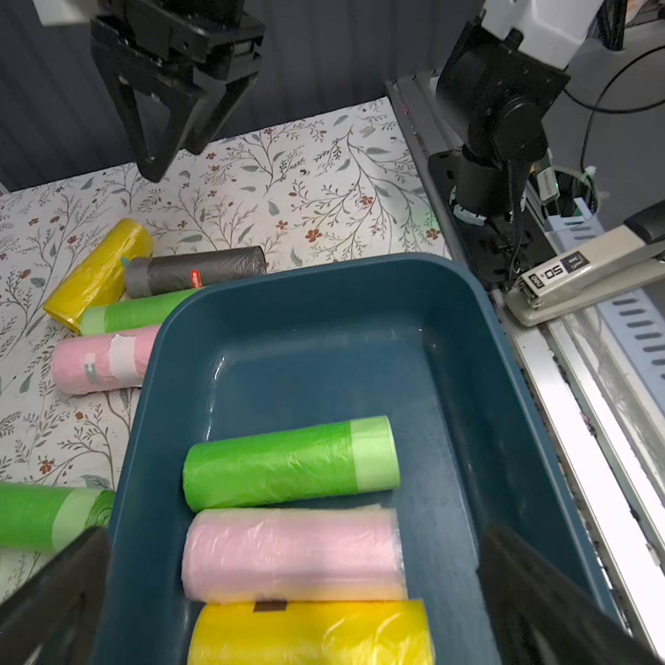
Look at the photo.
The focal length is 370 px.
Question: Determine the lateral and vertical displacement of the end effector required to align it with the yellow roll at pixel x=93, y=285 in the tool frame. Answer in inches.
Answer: Go 8 in left and 2 in down.

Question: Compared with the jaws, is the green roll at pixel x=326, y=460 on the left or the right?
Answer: Looks like right.

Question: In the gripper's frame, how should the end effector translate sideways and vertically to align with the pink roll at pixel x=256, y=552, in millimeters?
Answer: To center the pink roll at pixel x=256, y=552 on the tool axis, the gripper moves 20 mm left and 114 mm down.

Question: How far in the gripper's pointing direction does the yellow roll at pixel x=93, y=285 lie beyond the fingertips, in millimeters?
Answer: About 314 mm along the axis.

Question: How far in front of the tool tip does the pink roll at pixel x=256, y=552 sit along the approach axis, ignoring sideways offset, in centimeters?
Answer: 7 cm more.

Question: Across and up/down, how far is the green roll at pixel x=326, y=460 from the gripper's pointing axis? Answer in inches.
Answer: Move the gripper 1 in right and 4 in down.

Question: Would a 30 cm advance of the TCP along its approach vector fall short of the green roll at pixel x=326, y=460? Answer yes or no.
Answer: no

